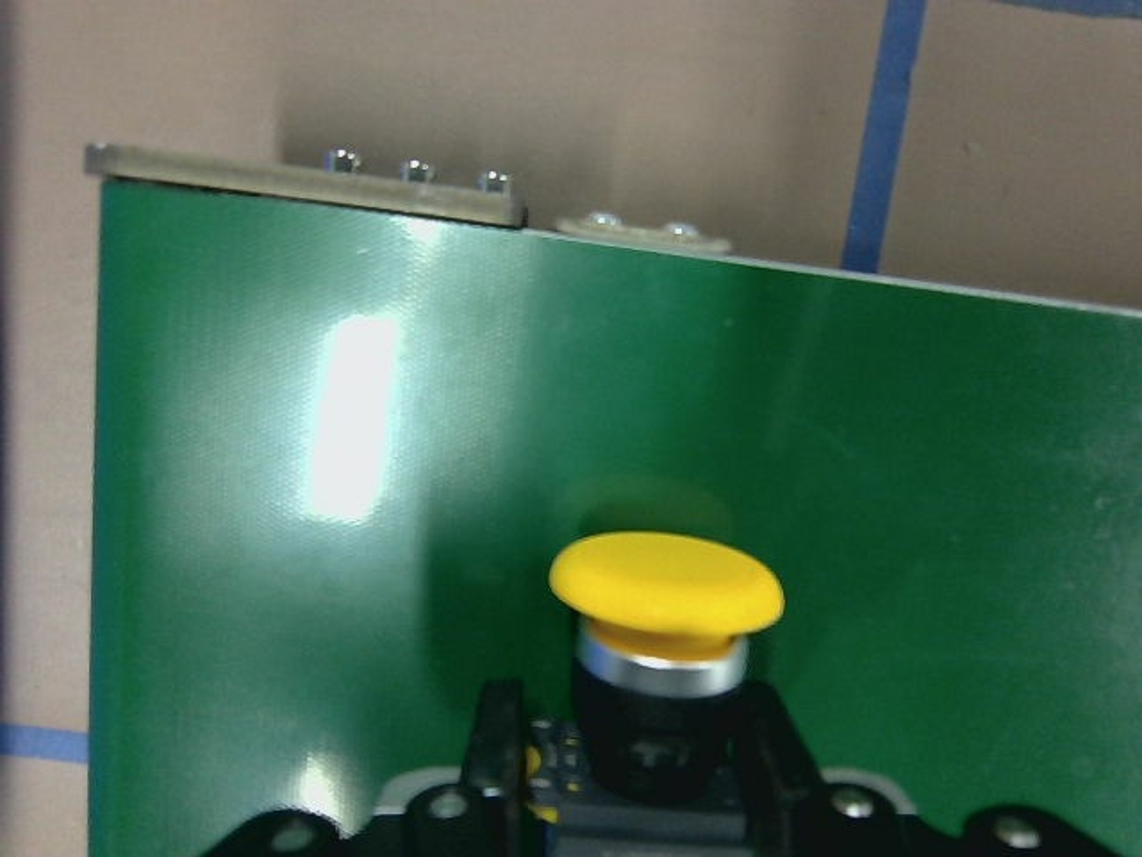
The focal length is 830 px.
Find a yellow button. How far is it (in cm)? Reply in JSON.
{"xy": [696, 593], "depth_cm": 13.7}
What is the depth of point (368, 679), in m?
0.166
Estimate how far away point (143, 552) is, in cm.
16.1
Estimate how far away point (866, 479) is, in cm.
16.0
